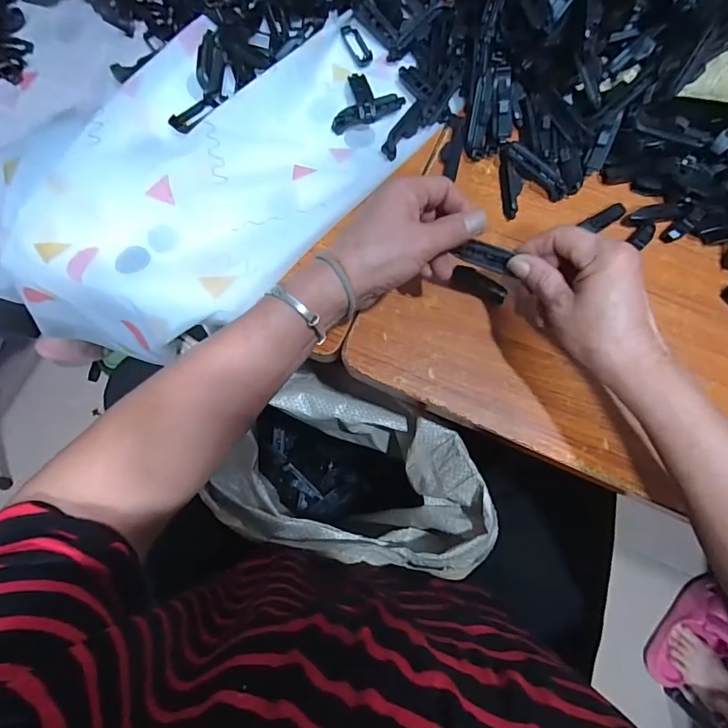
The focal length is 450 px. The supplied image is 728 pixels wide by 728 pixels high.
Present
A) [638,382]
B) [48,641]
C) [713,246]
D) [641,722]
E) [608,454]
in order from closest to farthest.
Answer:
[48,641] → [638,382] → [608,454] → [713,246] → [641,722]

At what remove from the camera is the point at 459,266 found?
41.4 cm

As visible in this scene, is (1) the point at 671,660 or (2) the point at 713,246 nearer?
(2) the point at 713,246

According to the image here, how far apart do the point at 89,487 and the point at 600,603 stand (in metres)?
0.49

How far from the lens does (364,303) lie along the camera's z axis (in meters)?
0.33

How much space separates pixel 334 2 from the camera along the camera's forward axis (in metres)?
0.47

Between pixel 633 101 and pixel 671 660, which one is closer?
pixel 633 101

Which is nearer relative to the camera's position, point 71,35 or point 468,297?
point 468,297

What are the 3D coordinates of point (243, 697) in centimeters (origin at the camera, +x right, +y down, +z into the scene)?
(-5.6, 15.5, 21.0)

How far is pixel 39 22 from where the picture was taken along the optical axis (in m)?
0.49

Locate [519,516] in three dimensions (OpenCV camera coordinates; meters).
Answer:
(0.162, 0.159, 0.470)

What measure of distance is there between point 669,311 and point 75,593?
0.49 m

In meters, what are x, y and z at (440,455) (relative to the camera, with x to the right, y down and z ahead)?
(0.079, 0.095, 0.466)

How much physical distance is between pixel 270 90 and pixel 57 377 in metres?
0.88

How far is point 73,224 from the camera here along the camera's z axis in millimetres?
416

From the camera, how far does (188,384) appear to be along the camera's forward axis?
0.901 feet

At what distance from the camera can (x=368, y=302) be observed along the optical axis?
33.5 cm

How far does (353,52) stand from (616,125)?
27.4cm

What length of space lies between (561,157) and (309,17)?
1.005 ft

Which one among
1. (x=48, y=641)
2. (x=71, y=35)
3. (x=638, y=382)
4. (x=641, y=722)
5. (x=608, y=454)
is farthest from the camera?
(x=641, y=722)

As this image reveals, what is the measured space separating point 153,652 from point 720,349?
484mm

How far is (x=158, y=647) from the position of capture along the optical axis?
0.764 ft

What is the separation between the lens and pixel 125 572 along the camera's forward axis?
0.782 feet
